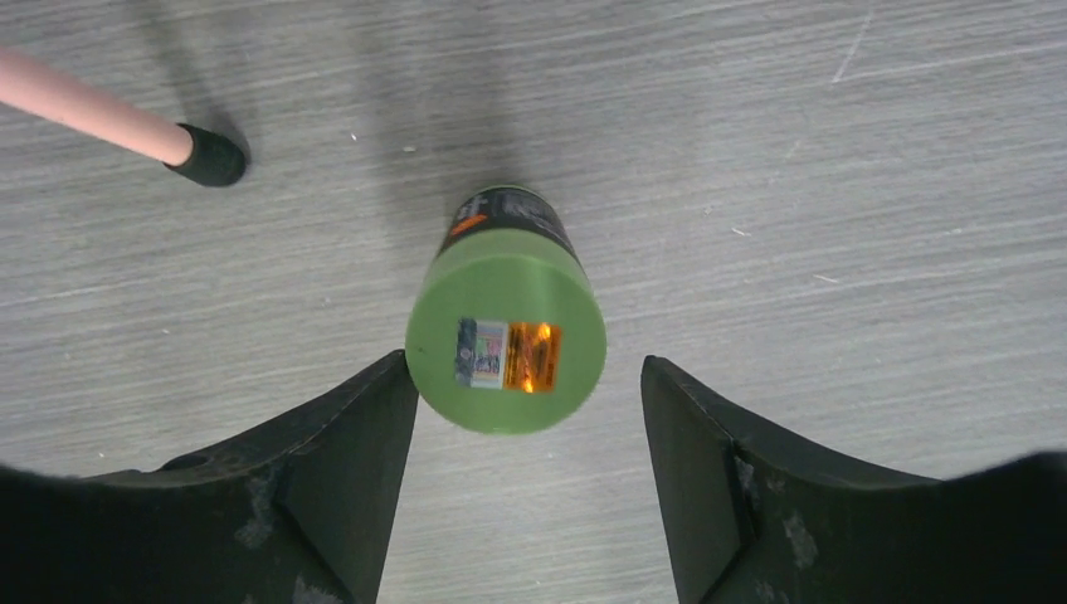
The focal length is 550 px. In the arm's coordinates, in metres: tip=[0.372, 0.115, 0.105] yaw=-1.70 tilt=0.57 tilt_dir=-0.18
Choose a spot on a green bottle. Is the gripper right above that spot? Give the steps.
Green bottle: at (505, 342)
Where the gripper would land: (525, 365)
Error right in the picture: about -0.005 m
Error up in the picture: about 0.013 m
Picture right, in the arm's axes = (cos(yaw), sin(yaw)) = (cos(-1.70), sin(-1.70)) = (-0.129, -0.992)
Picture up, in the arm's axes = (-sin(yaw), cos(yaw)) = (0.992, -0.129)
Move = error right * picture right + error up * picture up = -0.005 * (-0.129, -0.992) + 0.013 * (0.992, -0.129) = (0.014, 0.003) m
Target = tip + move = (0.372, 0.115) + (0.014, 0.003) = (0.386, 0.118) m
Distance to move = sqrt(0.014^2 + 0.003^2) = 0.014 m
Lined up (within 0.02 m)? 0.014 < 0.02, so yes
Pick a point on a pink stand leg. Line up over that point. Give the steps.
Pink stand leg: at (42, 91)
Where the gripper would land: (525, 365)
Error right in the picture: about -0.125 m
Error up in the picture: about 0.071 m
Picture right, in the arm's axes = (cos(yaw), sin(yaw)) = (cos(-1.70), sin(-1.70)) = (-0.129, -0.992)
Picture up, in the arm's axes = (-sin(yaw), cos(yaw)) = (0.992, -0.129)
Move = error right * picture right + error up * picture up = -0.125 * (-0.129, -0.992) + 0.071 * (0.992, -0.129) = (0.087, 0.115) m
Target = tip + move = (0.372, 0.115) + (0.087, 0.115) = (0.459, 0.230) m
Distance to move = sqrt(0.087^2 + 0.115^2) = 0.144 m
Already lined up (within 0.02 m)? 0.144 >= 0.02, so no
